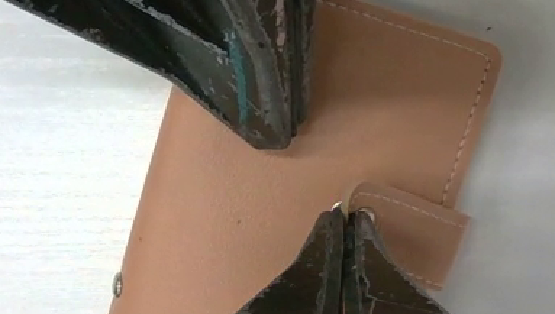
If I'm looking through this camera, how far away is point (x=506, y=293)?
Approximately 17.2 centimetres
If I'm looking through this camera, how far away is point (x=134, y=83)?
Approximately 17.5 centimetres
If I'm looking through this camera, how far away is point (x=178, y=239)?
Approximately 17.3 centimetres
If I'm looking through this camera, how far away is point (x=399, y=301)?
Approximately 8.8 centimetres
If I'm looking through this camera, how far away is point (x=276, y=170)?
Approximately 16.5 centimetres
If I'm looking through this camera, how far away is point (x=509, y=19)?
Approximately 16.2 centimetres
